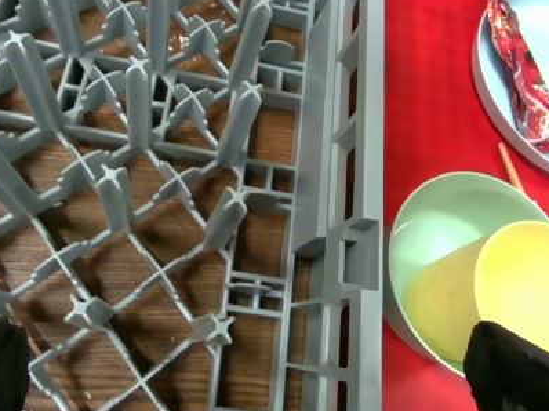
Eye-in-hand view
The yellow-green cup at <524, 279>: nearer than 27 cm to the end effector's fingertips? yep
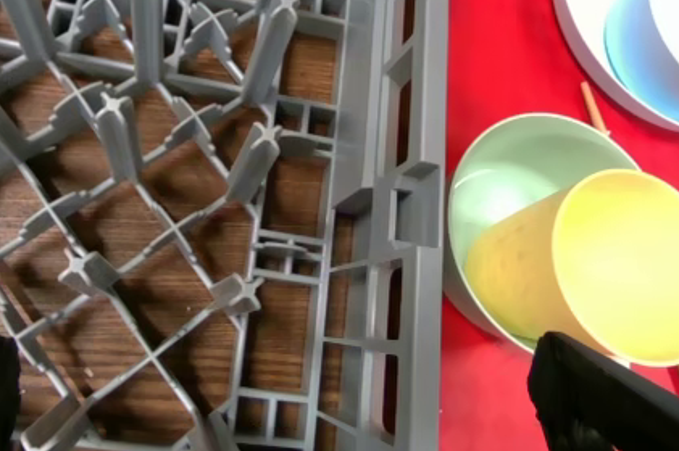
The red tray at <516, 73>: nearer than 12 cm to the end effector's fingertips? nope
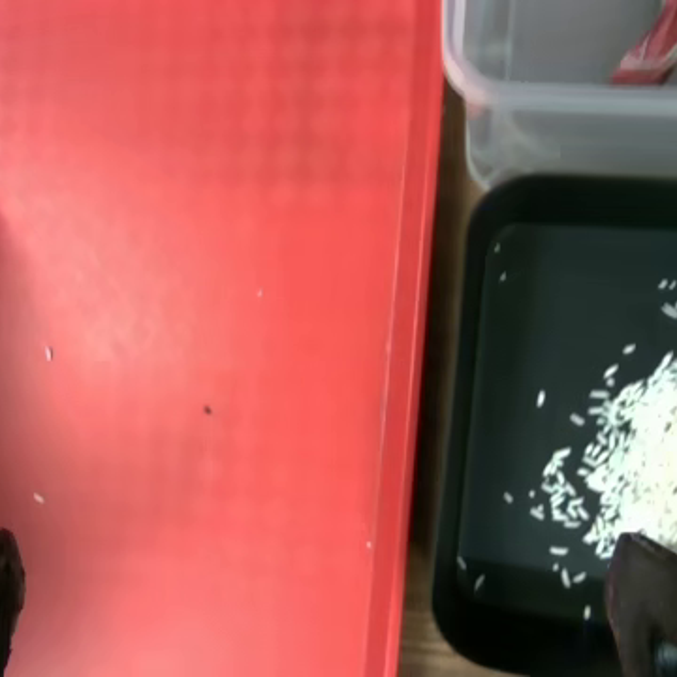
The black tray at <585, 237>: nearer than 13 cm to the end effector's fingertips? nope
